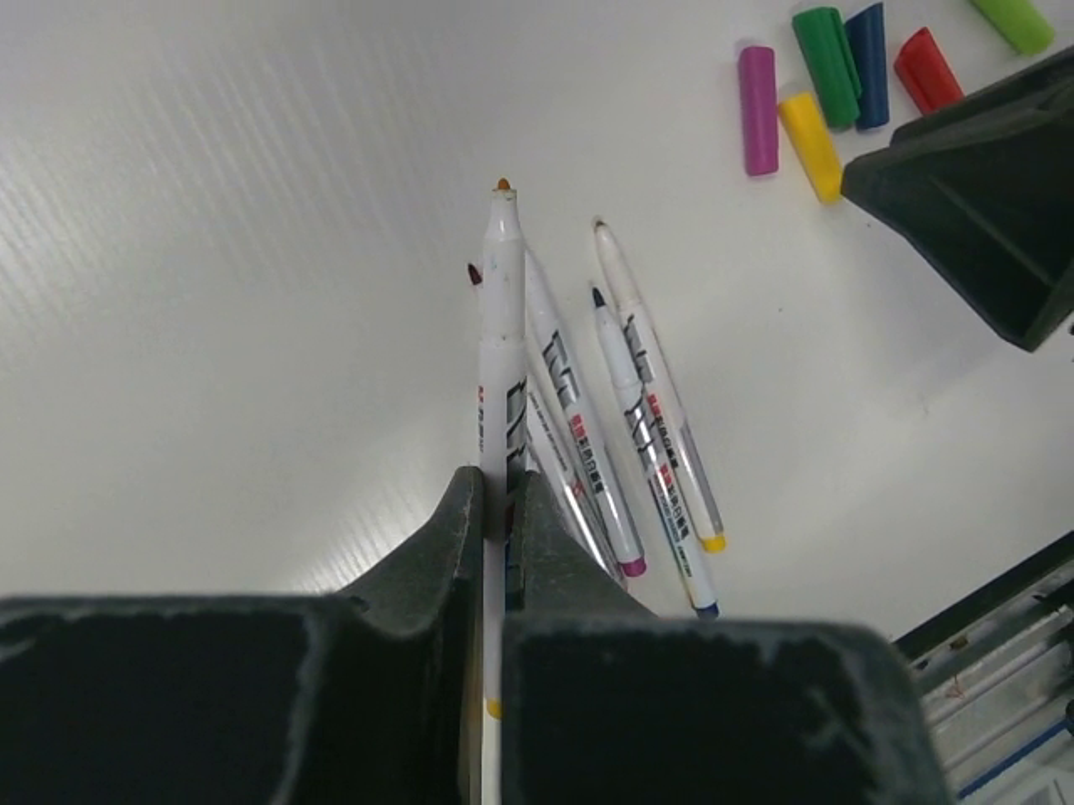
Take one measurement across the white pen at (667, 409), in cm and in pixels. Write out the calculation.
Actual span ~ 13.0 cm
Opposite edges: (600, 220), (718, 551)
Span in pixels = sqrt((718 - 600)**2 + (551 - 220)**2) = 351 px
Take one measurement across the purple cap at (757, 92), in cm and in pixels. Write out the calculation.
Actual span ~ 4.3 cm
Opposite edges: (755, 45), (762, 174)
Span in pixels = sqrt((762 - 755)**2 + (174 - 45)**2) = 129 px
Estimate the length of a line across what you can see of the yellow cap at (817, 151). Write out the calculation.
Actual span ~ 4.1 cm
Opposite edges: (792, 97), (838, 197)
Span in pixels = sqrt((838 - 792)**2 + (197 - 97)**2) = 110 px
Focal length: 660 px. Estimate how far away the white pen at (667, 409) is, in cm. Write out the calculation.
Depth = focal length * actual span / span in pixels = 660 * 13.0 / 351 = 24.4 cm
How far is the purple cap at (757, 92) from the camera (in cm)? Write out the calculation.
Depth = focal length * actual span / span in pixels = 660 * 4.3 / 129 = 22.0 cm
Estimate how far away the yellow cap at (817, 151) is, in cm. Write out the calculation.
Depth = focal length * actual span / span in pixels = 660 * 4.1 / 110 = 24.6 cm
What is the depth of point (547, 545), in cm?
9.8
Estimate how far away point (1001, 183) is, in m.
0.165
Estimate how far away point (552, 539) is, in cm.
10.1
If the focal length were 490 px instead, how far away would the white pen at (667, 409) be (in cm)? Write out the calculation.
Depth = focal length * actual span / span in pixels = 490 * 13.0 / 351 = 18.1 cm
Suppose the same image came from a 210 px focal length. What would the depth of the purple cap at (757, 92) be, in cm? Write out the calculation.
Depth = focal length * actual span / span in pixels = 210 * 4.3 / 129 = 7.0 cm
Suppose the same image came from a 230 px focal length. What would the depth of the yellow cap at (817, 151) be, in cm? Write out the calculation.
Depth = focal length * actual span / span in pixels = 230 * 4.1 / 110 = 8.6 cm
